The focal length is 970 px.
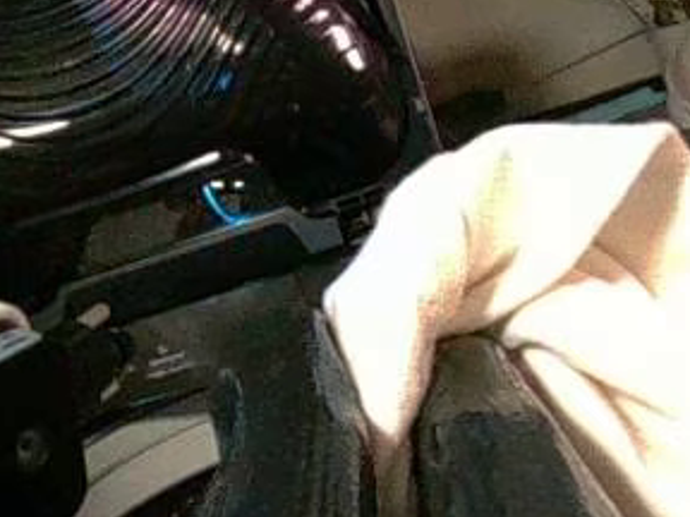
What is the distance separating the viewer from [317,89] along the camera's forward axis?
724 mm

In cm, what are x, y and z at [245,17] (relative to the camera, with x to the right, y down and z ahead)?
(-7.3, -17.4, 70.6)

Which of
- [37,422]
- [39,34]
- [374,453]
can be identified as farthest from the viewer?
[39,34]

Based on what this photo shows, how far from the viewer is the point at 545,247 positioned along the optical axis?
95 mm

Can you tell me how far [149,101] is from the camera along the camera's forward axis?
0.719 m

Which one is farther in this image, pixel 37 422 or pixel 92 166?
pixel 92 166

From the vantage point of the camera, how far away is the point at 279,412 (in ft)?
0.239

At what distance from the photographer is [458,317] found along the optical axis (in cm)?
9.1

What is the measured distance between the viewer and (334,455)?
2.64 inches

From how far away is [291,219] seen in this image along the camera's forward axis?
766mm

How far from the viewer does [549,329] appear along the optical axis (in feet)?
0.314

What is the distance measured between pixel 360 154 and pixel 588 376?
657 mm

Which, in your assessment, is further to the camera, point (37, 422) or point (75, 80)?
point (75, 80)

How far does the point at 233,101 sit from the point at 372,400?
663 mm

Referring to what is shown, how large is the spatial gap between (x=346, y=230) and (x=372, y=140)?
0.250ft

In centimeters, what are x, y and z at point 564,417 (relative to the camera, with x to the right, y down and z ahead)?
(2.0, 1.5, 9.1)

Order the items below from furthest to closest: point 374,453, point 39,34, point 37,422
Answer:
point 39,34
point 37,422
point 374,453

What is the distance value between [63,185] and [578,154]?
68.5 centimetres

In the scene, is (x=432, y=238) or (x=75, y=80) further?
(x=75, y=80)

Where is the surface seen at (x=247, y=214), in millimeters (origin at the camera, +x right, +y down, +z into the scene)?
(-77, -35, 763)

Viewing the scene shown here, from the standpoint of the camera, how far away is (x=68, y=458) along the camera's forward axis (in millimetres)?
172
